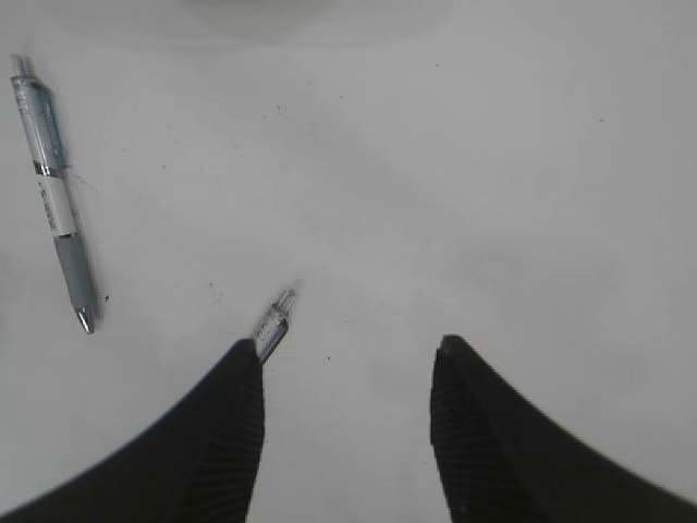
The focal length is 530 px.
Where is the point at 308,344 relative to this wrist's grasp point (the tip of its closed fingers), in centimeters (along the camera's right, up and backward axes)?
(-2.3, -3.6, -19.2)

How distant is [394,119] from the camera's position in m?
0.30

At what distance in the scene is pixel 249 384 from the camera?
0.10 m

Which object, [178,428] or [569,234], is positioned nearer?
[178,428]

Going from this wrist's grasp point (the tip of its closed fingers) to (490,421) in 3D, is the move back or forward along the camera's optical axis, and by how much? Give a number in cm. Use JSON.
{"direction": "back", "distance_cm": 3.9}

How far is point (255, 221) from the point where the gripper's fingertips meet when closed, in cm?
19.1

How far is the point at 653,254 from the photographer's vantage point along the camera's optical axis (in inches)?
12.67

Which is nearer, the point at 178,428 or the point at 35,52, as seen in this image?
the point at 178,428

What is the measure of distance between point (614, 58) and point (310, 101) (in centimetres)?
17.3

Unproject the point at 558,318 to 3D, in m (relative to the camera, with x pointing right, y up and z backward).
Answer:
(0.125, -0.047, -0.323)

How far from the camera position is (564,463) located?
71 millimetres

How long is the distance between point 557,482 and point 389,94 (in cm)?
25.6

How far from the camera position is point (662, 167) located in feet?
1.03

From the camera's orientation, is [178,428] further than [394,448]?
No

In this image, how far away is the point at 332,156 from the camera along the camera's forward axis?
299 mm

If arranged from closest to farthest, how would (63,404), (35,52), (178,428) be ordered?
(178,428), (35,52), (63,404)

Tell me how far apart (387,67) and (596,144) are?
0.13 meters

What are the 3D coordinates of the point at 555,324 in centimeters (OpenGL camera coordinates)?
(12.3, -5.0, -32.3)

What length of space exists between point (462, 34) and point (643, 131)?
0.12m

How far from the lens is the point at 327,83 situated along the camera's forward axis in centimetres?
29.4

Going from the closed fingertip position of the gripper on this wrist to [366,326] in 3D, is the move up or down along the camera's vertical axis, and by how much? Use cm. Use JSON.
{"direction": "down", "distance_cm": 2.5}

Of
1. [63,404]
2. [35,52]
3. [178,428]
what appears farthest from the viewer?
[63,404]

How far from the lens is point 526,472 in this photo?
0.226ft

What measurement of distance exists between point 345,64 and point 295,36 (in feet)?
0.10

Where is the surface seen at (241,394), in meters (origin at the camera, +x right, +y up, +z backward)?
(-0.019, -0.027, -0.094)

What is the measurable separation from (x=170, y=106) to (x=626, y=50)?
0.839ft

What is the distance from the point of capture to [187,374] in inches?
12.22
